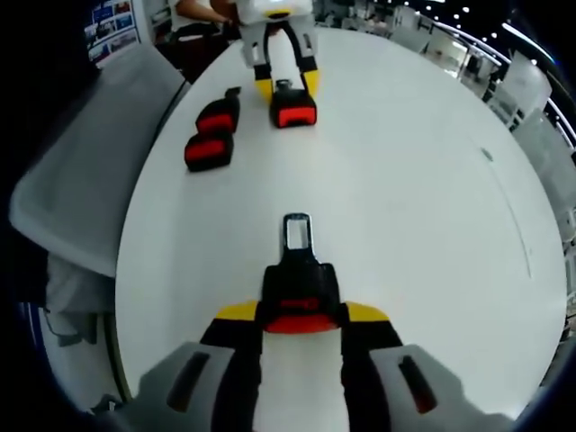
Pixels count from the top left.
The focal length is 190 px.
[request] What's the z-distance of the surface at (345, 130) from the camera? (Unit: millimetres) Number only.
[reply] 216
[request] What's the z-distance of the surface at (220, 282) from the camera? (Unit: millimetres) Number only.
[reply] 141
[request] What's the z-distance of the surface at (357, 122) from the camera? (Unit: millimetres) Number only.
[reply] 224
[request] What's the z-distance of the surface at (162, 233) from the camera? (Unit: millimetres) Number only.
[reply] 159
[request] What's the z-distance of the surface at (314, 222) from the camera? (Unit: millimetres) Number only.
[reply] 162
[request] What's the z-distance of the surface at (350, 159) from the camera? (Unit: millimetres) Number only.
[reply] 193
